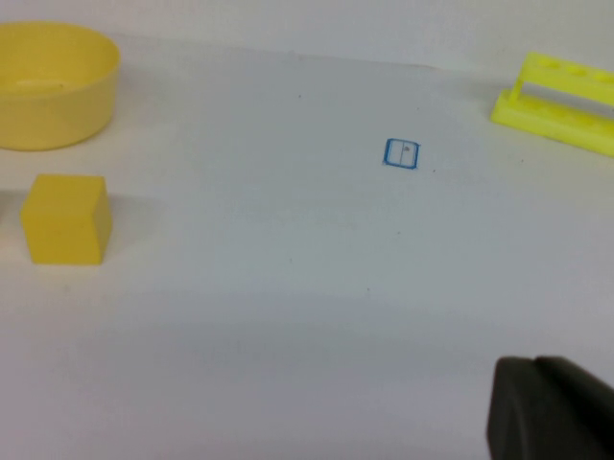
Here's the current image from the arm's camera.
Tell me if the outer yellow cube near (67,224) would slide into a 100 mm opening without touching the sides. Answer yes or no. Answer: yes
